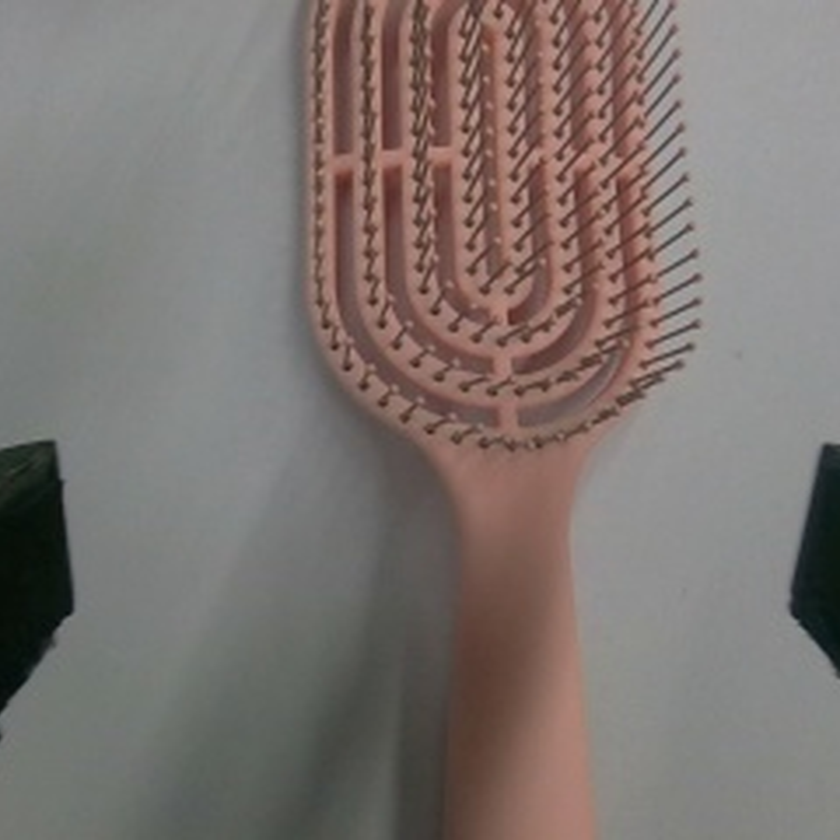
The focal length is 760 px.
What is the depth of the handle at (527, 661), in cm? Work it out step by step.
Physical size ≈ 2.2 cm
Edges: (453, 661), (579, 661)
Size in the image = 579 - 453 = 126 px
Distance from the camera = focal length × physical size / size in the image = 760 × 2.2 / 126 = 13.3 cm
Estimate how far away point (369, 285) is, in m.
0.15
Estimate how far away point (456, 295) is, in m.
0.15
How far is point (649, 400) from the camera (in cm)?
16.2
